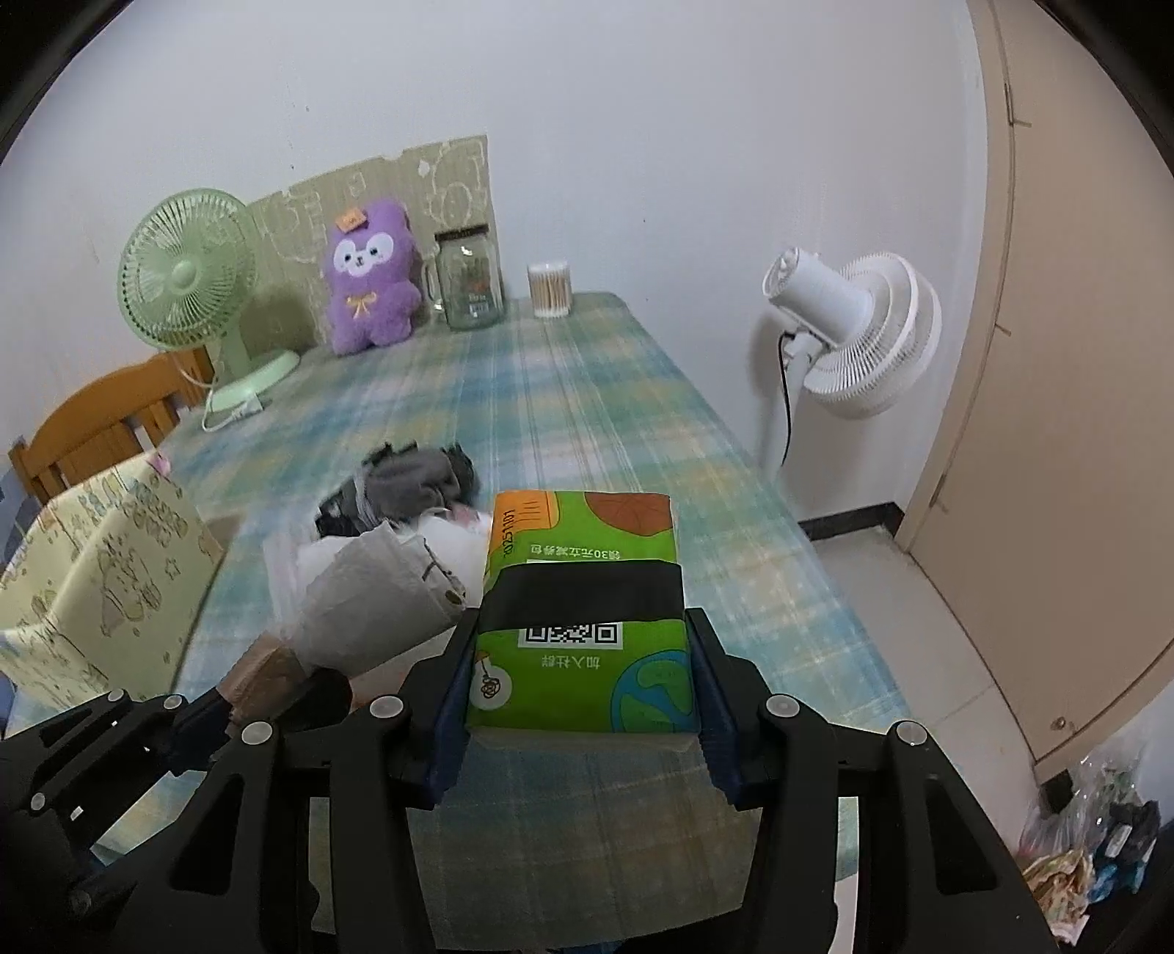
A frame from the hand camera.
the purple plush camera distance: 0.495 metres
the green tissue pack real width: 0.048 metres
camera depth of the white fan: 0.521 metres
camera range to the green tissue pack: 0.092 metres
